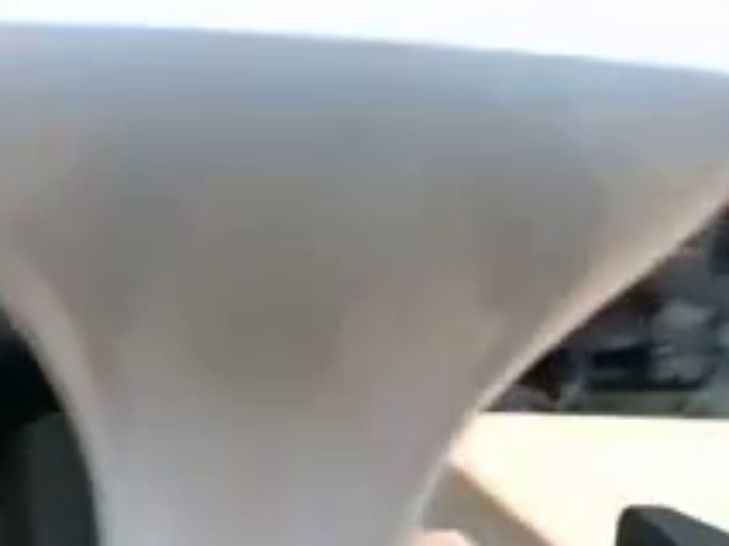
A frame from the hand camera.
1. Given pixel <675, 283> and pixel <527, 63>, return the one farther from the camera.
Pixel <675, 283> sits farther back.
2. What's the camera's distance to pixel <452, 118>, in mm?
Estimated at 88 mm.
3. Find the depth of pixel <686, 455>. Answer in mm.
It's about 1032 mm away.
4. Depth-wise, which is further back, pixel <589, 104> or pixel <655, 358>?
Pixel <655, 358> is deeper.
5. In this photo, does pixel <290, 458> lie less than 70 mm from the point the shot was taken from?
No
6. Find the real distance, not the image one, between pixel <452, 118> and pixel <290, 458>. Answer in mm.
~39 mm
